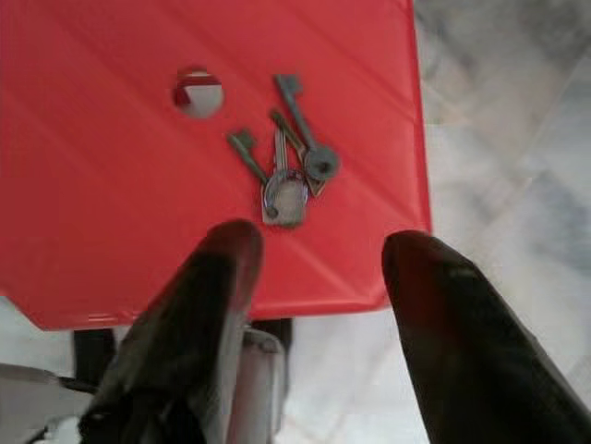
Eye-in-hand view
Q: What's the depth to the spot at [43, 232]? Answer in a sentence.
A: The camera sees the spot at [43, 232] at a depth of 218 millimeters.
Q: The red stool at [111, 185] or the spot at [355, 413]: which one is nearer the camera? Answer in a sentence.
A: From the camera's viewpoint, the closer of the red stool at [111, 185] and the spot at [355, 413] is the red stool at [111, 185].
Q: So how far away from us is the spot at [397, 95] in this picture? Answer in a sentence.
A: The spot at [397, 95] lies at roughly 220 millimeters from the camera.
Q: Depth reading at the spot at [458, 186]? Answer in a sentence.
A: In this image, the depth of the spot at [458, 186] is roughly 651 millimeters.
